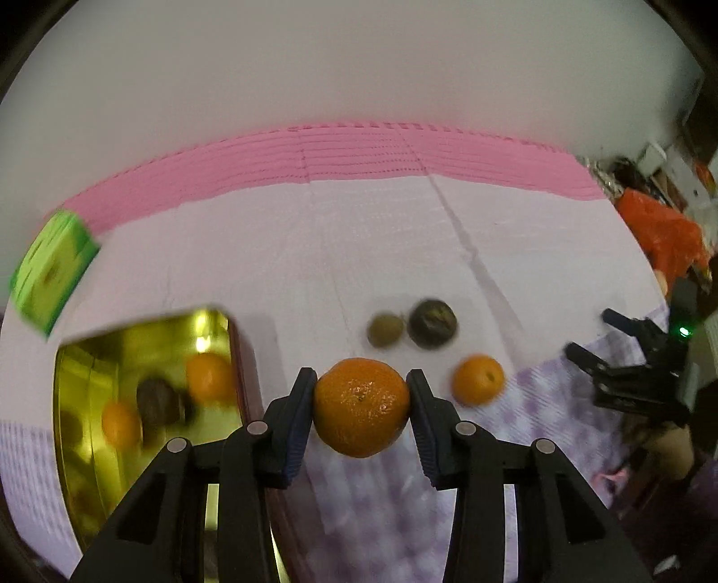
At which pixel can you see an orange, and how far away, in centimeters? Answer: <361, 406>, 9 cm
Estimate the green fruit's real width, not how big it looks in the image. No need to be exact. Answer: ~3 cm
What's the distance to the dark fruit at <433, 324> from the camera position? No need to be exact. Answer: ~19 cm
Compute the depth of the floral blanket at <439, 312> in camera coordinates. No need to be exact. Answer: I can't tell, because I don't see any floral blanket.
